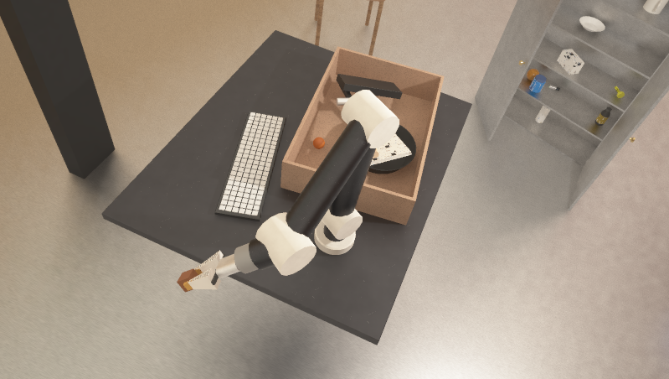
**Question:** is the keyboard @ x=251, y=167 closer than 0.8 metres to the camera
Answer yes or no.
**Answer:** No

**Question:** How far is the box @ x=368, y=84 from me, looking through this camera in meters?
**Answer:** Around 1.75 metres

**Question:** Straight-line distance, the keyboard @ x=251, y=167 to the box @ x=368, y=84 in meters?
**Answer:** Around 0.51 metres

